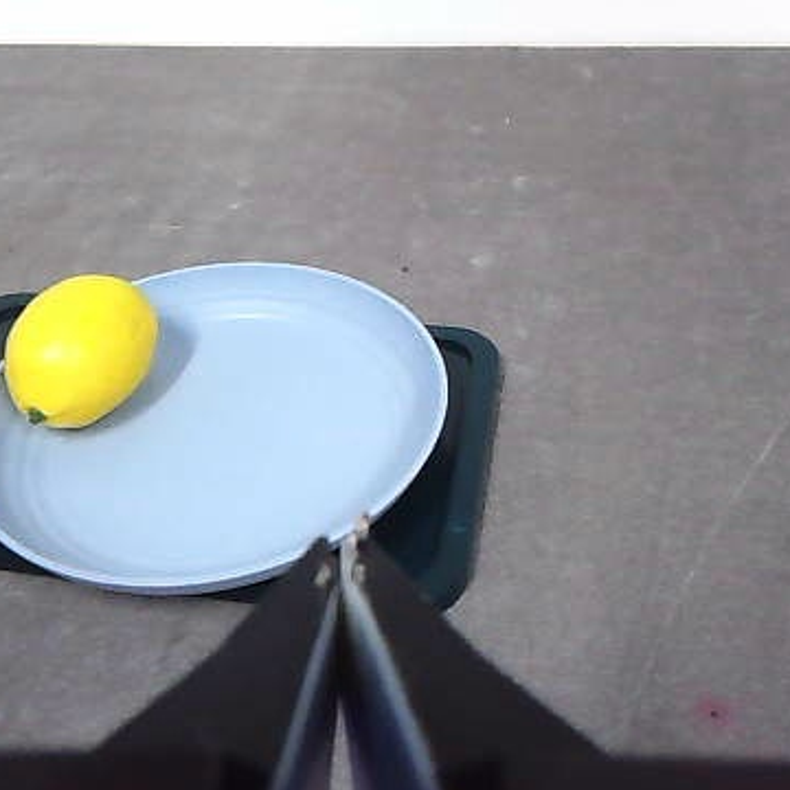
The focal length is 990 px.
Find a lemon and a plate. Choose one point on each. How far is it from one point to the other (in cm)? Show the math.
Lemon: at (77, 352), depth: about 40.2 cm
Plate: at (288, 409), depth: about 43.0 cm
Gap in the image plane: about 8.7 cm
Depth gap = 43.0 - 40.2 = 2.8 cm
Total distance = sqrt(gap in the image plane^2 + depth gap^2) = sqrt(8.7^2 + 2.8^2) = 9.1 cm
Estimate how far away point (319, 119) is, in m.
0.661
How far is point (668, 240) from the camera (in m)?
0.525
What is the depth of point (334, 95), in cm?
68.9
